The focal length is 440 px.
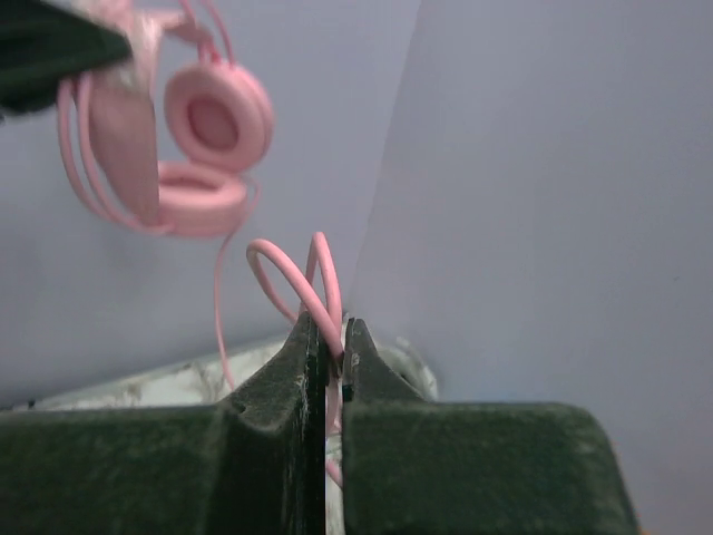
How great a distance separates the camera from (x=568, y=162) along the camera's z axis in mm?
585

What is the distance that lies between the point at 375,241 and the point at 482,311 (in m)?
0.312

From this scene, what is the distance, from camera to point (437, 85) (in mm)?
750

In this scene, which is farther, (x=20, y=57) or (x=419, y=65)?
(x=419, y=65)

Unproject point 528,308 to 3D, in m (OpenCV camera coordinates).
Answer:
(0.265, 0.059, 0.685)

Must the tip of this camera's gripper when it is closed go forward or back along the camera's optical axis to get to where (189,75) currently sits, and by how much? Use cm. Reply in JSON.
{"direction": "forward", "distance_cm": 21.3}

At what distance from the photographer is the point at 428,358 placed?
0.909 meters

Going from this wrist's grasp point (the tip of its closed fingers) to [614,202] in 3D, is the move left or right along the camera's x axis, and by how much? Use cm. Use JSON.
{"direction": "right", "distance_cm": 32.7}

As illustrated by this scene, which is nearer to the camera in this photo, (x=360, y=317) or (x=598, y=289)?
(x=598, y=289)

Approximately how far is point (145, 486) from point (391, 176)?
35.13 inches

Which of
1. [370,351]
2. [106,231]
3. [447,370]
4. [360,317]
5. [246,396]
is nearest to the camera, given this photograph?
[246,396]

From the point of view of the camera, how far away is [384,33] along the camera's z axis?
2.478ft

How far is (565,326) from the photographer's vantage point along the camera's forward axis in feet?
2.092

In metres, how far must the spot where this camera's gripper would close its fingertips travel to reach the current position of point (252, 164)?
0.298

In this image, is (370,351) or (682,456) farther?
(682,456)

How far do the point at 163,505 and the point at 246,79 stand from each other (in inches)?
15.20

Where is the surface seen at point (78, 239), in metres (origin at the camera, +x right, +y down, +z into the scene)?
(-0.424, -0.048, 0.651)

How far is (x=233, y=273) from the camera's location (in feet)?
2.811

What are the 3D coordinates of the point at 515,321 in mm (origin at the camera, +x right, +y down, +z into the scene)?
(253, 83, 711)

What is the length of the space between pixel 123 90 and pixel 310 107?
1.734 ft

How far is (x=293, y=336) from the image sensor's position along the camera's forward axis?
118 millimetres

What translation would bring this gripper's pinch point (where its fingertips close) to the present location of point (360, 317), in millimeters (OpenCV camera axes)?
(7, 96, 941)

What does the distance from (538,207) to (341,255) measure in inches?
19.06

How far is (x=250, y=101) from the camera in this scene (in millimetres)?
362

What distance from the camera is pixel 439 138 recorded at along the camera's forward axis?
30.25 inches

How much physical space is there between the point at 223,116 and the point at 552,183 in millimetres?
453

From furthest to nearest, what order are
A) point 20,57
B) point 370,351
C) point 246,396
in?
1. point 20,57
2. point 370,351
3. point 246,396
